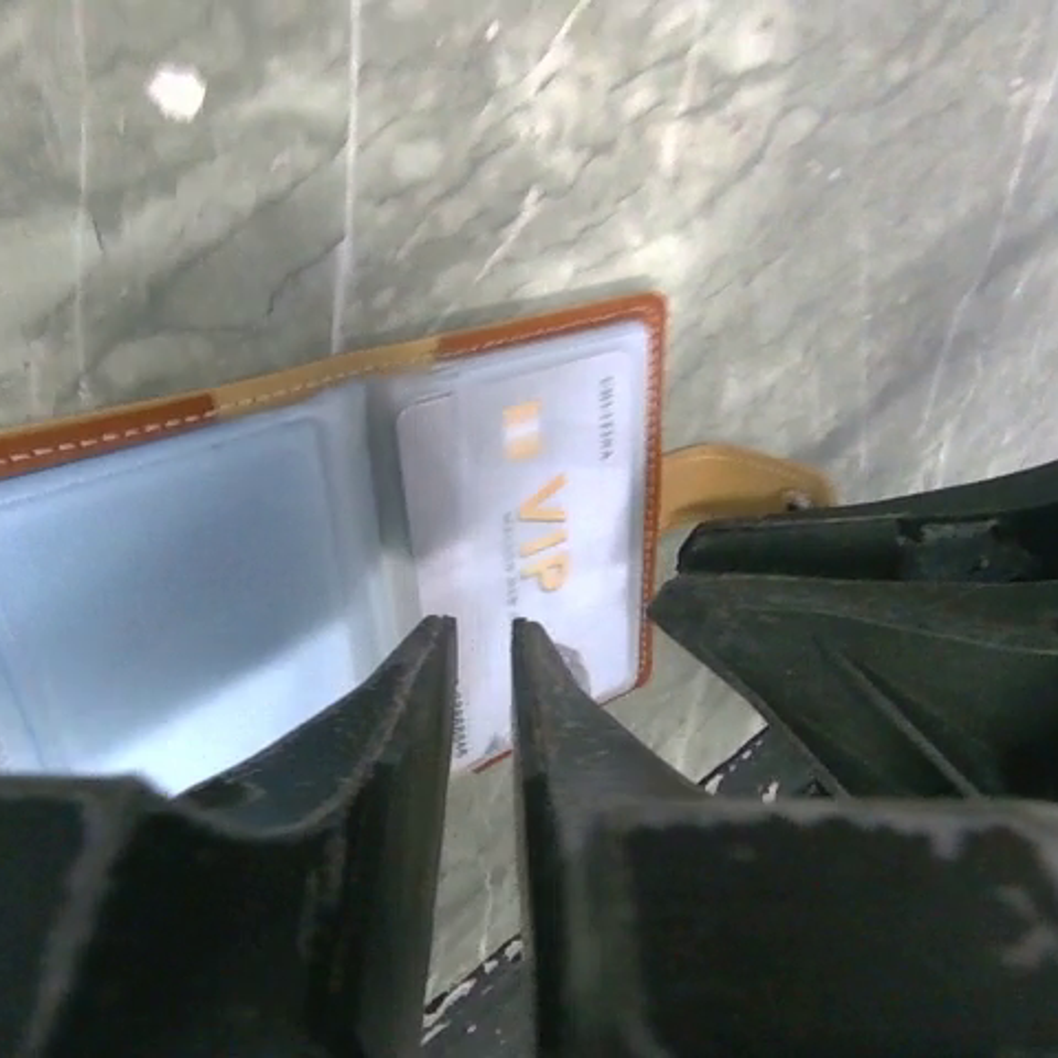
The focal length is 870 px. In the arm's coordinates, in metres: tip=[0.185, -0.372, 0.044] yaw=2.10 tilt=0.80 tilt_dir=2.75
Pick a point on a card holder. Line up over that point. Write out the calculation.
Card holder: at (135, 589)
Where the gripper would land: (433, 584)
Error right in the picture ≈ -0.053 m
Error up in the picture ≈ 0.016 m
Picture right, in the arm's axes = (cos(yaw), sin(yaw)) = (cos(2.10), sin(2.10)) = (-0.505, 0.863)
Picture up, in the arm's axes = (-sin(yaw), cos(yaw)) = (-0.863, -0.505)
Move = error right × picture right + error up × picture up = -0.053 × (-0.505, 0.863) + 0.016 × (-0.863, -0.505) = (0.013, -0.054) m
Goal = tip + move = (0.185, -0.372) + (0.013, -0.054) = (0.198, -0.426) m
Length of the move = √(0.013² + (-0.054)²) = 0.056 m
Lined up already (within 0.02 m)? 0.056 ≥ 0.02, so no
